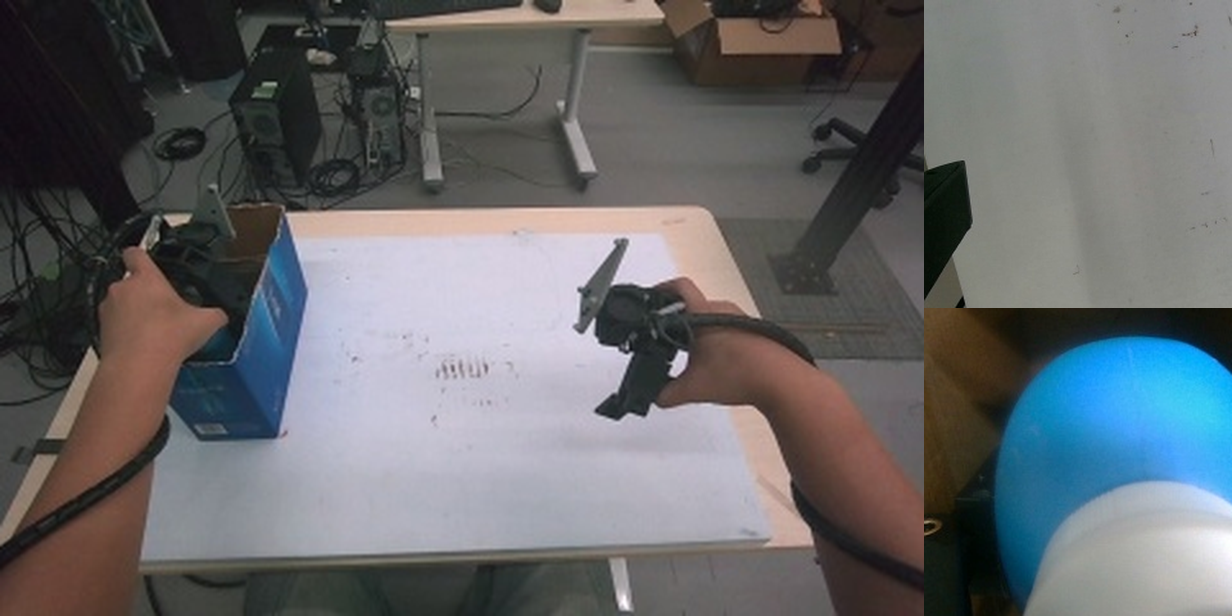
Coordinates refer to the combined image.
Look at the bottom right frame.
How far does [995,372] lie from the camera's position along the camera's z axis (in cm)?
12.4

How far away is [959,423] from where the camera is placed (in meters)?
0.09

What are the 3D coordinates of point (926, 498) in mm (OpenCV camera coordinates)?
(-31, 7, 69)

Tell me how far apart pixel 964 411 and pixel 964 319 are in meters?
0.03

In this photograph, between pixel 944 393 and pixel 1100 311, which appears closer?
pixel 944 393

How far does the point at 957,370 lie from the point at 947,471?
1.14 inches

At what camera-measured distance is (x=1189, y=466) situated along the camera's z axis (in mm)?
67

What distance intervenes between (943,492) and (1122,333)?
16.0 cm

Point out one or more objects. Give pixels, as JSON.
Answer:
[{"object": "white cap", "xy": [1171, 558]}]

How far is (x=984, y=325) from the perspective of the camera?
0.391ft

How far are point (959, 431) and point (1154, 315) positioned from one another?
0.503 feet

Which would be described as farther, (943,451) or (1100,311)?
(1100,311)

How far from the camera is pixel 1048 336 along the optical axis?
20.0 cm

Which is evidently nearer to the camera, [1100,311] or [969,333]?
[969,333]

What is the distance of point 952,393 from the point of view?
85 mm

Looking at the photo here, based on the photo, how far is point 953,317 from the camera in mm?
92

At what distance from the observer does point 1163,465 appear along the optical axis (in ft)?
0.22

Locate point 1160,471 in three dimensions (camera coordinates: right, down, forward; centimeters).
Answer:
(1.7, 0.2, 6.6)
